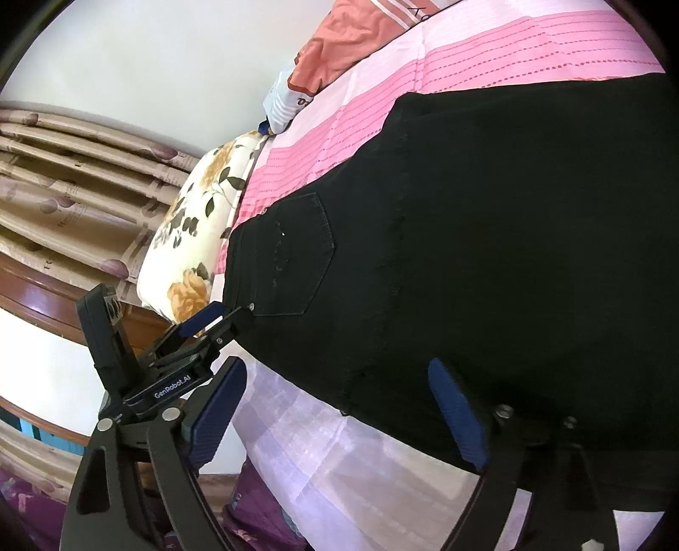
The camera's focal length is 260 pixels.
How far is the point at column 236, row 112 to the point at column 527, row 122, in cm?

91.7

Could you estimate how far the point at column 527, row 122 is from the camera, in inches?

3.6

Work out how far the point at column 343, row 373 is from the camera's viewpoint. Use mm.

164

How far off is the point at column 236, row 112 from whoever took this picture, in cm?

69.9

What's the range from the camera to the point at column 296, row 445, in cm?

17.4

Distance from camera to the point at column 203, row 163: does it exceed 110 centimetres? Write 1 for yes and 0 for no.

0

